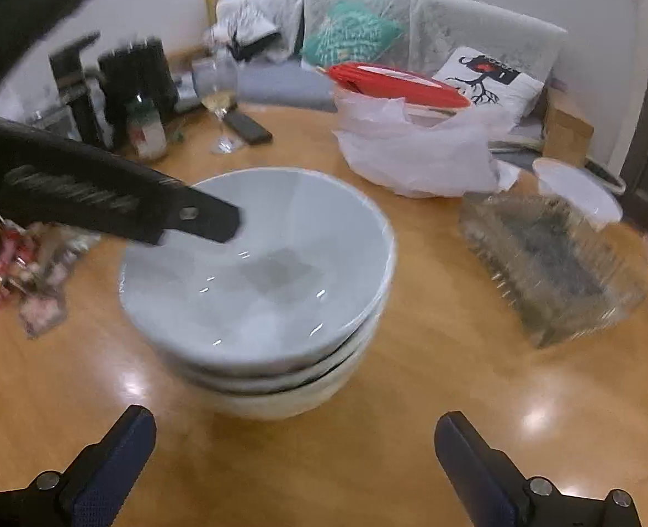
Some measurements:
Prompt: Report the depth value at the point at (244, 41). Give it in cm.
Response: It's roughly 151.0 cm from the lens.

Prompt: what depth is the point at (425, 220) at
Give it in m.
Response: Close to 0.327 m.

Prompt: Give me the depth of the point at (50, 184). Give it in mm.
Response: The depth is 59 mm.

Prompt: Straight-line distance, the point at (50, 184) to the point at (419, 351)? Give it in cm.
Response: Around 21.4 cm.

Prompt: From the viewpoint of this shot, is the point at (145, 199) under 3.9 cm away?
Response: no

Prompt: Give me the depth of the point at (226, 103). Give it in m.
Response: Around 0.409 m.

